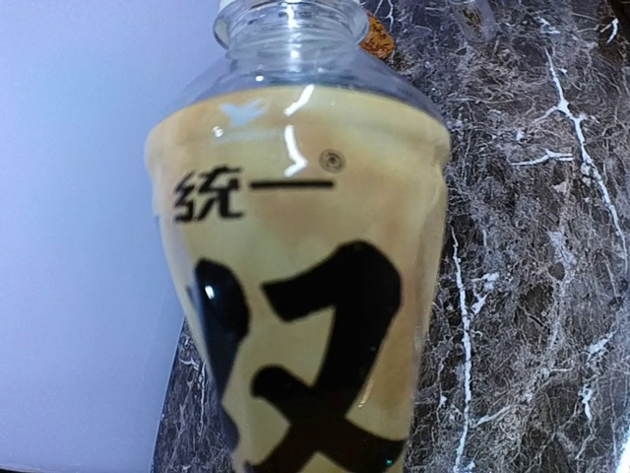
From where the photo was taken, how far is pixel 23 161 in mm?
407

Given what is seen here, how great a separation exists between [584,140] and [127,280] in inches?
27.67

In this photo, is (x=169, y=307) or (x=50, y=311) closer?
(x=50, y=311)

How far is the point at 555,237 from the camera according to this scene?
25.7cm

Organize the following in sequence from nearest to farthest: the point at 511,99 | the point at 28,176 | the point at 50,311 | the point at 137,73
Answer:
the point at 511,99, the point at 28,176, the point at 50,311, the point at 137,73

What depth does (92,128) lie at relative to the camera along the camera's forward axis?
0.49 m

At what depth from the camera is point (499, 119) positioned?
333mm

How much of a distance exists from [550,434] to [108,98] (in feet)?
2.53

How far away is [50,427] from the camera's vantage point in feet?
1.37

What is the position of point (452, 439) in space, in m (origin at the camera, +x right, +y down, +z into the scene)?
(0.134, 0.185, 0.253)

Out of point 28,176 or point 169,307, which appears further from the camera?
point 169,307

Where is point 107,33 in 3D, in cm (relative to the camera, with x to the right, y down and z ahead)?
(-38.3, -39.1, 49.0)

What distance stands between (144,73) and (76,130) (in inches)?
7.05

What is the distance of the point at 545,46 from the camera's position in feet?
1.02

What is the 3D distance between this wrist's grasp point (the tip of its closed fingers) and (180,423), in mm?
546

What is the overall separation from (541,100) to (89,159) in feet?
2.23

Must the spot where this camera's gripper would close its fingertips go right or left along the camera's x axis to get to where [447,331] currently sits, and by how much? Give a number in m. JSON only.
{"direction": "right", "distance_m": 0.133}

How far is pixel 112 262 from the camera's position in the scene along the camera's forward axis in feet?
1.74

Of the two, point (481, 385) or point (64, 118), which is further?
point (64, 118)

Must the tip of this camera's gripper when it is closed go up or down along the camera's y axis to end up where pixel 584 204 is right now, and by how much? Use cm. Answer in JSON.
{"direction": "up", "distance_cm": 8.5}

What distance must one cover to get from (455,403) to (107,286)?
557 millimetres

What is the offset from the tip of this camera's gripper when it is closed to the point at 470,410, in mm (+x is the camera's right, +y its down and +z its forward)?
(146, 103, 163)

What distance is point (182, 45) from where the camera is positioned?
0.61m

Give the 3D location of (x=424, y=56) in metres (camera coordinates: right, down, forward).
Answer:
(0.179, -0.275, 0.443)

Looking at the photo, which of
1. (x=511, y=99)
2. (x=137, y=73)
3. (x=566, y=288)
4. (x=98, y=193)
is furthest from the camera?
(x=137, y=73)

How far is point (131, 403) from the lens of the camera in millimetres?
540

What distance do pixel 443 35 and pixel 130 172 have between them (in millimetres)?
583
